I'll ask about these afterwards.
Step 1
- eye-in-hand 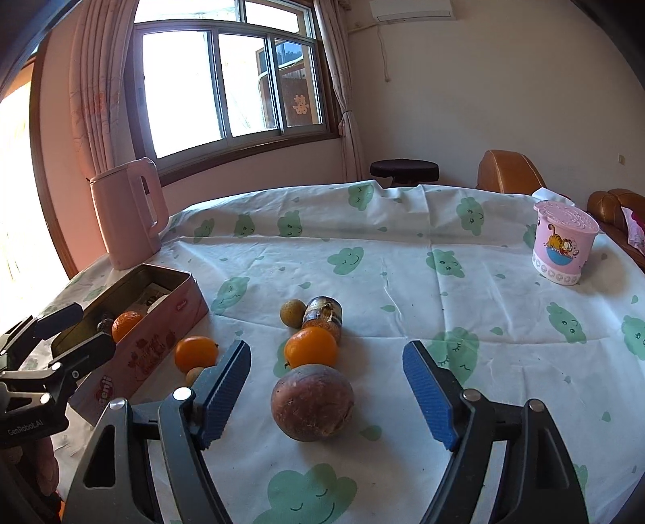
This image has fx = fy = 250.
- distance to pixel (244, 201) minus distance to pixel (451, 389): 367 mm.
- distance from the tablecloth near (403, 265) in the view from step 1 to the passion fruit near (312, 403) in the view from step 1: 212 mm.
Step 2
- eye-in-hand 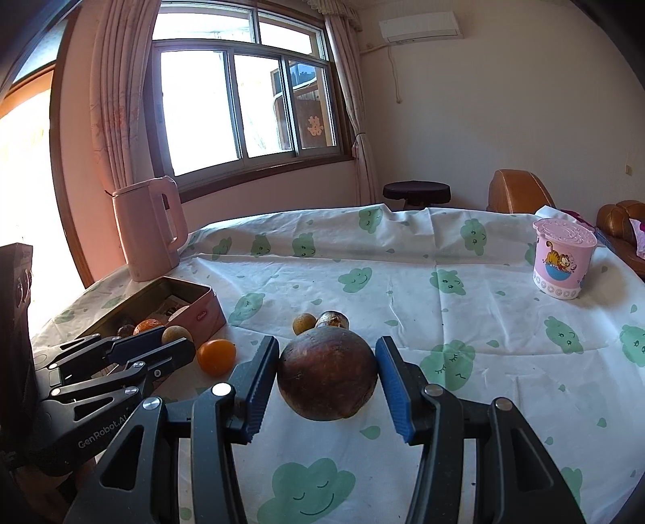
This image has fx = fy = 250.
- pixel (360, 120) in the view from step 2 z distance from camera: 1984 mm.
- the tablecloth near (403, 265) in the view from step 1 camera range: 287 mm.
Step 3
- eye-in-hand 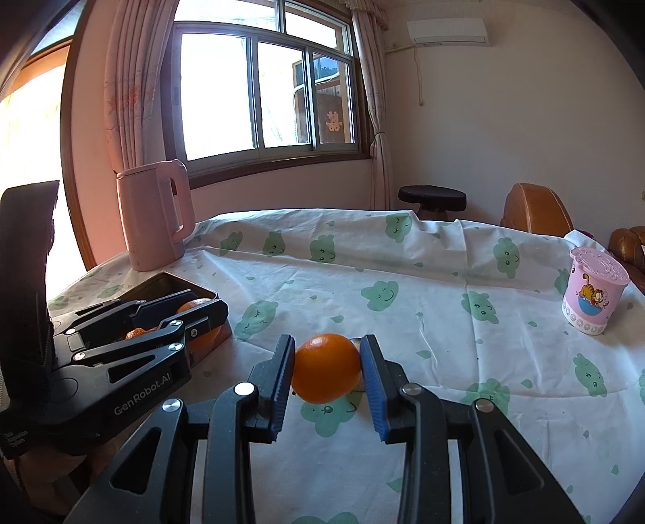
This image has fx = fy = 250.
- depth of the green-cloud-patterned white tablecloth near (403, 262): 341 mm.
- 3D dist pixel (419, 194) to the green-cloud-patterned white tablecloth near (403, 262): 1704 mm.
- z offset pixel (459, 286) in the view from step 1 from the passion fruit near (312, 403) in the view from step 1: 121 mm.
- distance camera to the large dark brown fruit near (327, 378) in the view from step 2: 98 mm.
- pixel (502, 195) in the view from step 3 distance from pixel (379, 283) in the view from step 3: 2252 mm.
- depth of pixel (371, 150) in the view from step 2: 2201 mm.
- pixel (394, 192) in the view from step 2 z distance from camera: 1913 mm.
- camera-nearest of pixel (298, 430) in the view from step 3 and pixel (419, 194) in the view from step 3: Pixel (298, 430) in the view from step 3.
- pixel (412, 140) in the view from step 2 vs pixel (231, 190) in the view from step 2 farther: Pixel (412, 140) in the view from step 2.
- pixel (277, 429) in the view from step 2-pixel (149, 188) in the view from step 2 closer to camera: Pixel (277, 429) in the view from step 2.
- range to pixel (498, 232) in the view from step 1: 299 mm.
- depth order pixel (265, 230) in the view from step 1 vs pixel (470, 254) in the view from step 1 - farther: Pixel (265, 230) in the view from step 1.
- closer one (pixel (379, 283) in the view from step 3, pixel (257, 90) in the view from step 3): Pixel (379, 283) in the view from step 3.
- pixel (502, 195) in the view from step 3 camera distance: 1755 mm.
